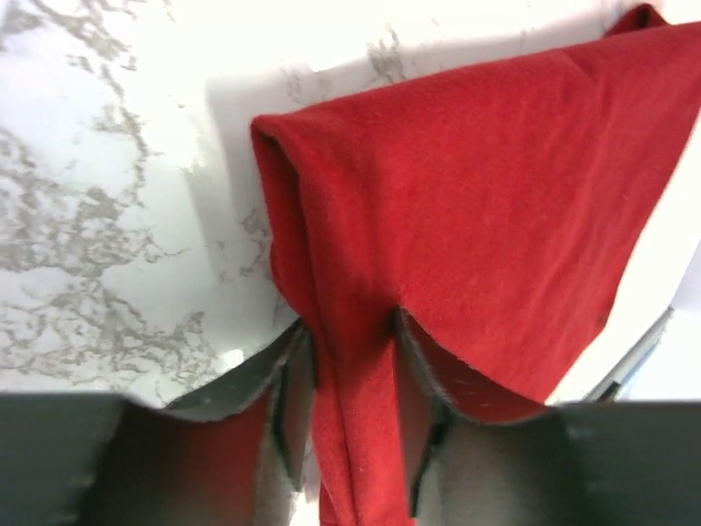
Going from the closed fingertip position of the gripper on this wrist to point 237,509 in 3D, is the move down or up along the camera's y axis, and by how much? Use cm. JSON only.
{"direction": "down", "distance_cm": 1.7}

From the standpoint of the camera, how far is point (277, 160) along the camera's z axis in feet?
0.350

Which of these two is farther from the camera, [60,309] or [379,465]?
[379,465]

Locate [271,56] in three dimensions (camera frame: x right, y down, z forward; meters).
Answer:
(-0.021, -0.051, 0.105)

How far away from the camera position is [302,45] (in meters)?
0.108

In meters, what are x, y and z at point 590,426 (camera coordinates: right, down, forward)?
(0.018, 0.012, 0.032)

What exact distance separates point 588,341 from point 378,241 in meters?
0.260

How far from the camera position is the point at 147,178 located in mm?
98

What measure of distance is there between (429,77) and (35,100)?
0.331ft

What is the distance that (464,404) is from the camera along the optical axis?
7.2cm

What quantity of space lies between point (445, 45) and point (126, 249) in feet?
0.376

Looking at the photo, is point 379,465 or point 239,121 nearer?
point 239,121

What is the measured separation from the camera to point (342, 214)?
11.1cm

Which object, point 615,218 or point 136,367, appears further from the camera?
point 615,218

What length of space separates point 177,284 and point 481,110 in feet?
0.344

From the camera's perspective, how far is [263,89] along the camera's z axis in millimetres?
107

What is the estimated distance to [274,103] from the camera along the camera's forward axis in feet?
0.361

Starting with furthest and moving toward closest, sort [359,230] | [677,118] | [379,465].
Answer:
[677,118], [379,465], [359,230]

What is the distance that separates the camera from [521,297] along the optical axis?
0.207m

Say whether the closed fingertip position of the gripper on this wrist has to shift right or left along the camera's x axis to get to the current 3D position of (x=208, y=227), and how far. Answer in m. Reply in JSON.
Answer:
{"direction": "left", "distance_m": 0.037}

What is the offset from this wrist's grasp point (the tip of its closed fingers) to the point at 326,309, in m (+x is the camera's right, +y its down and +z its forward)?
(-0.007, -0.006, -0.027)

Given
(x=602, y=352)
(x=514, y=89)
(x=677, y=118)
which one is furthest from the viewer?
(x=602, y=352)

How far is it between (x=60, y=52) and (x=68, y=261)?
4.2 centimetres

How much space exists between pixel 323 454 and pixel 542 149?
141 millimetres

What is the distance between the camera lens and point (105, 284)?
101mm

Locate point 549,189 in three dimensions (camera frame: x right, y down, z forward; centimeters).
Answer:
(8.2, -3.2, 18.3)

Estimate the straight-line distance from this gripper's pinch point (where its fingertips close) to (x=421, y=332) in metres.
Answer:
0.035
